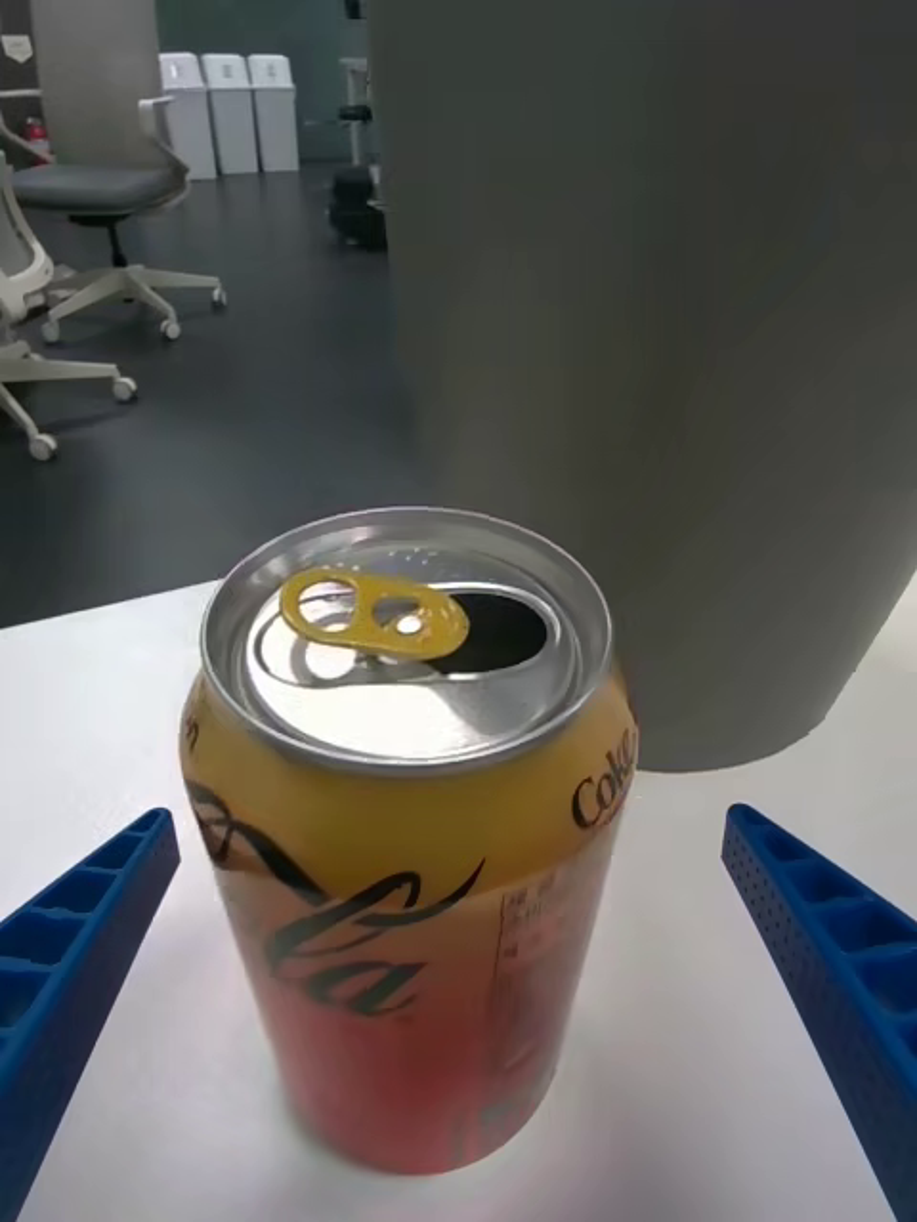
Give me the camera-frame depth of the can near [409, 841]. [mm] 85mm
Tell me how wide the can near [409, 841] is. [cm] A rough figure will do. 6cm
